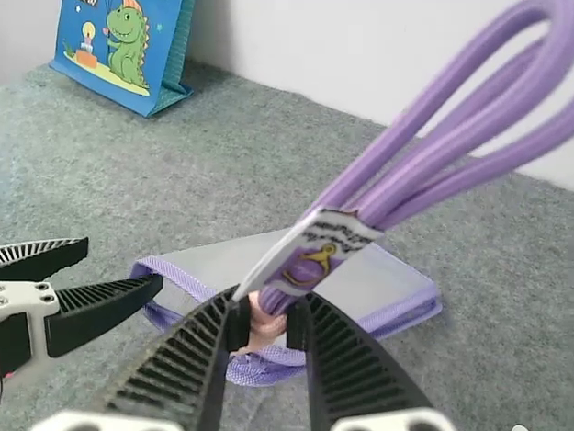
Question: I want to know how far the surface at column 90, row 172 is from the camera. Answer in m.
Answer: 0.476 m from the camera.

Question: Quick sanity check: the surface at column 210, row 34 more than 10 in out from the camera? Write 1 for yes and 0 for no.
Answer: 1

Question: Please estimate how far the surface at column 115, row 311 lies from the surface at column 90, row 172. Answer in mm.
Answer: Best guess: 313 mm.

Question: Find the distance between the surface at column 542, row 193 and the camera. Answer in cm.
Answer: Estimated at 43.9 cm.

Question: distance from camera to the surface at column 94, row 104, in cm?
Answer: It's 56.4 cm away.

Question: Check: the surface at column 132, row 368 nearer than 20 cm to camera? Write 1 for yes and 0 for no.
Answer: 1

